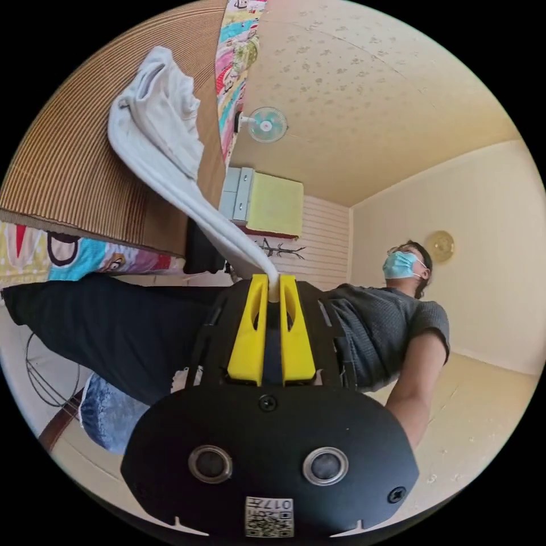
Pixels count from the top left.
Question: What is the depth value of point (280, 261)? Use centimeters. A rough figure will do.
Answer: 293 cm

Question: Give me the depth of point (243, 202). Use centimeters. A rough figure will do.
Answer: 219 cm

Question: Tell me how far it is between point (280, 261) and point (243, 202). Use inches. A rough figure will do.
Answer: 49 in

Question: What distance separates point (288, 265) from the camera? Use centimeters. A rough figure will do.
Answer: 299 cm

